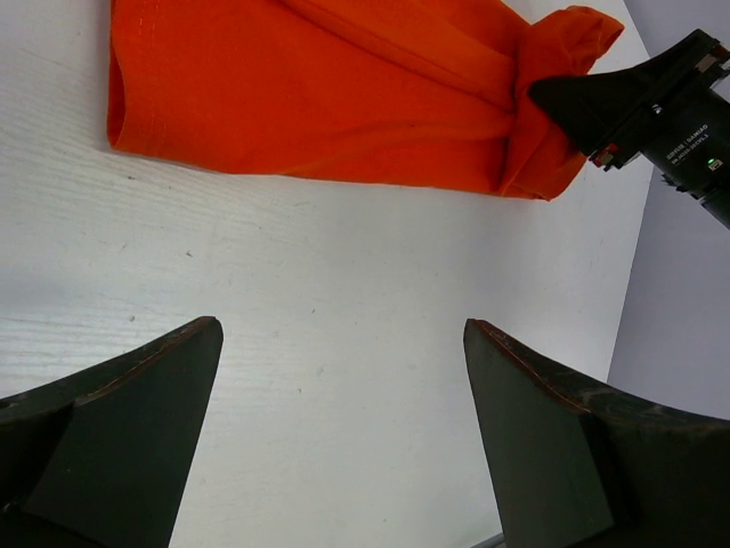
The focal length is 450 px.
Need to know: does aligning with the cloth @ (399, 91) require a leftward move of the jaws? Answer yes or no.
no
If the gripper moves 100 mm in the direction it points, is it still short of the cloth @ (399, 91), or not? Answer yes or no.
yes
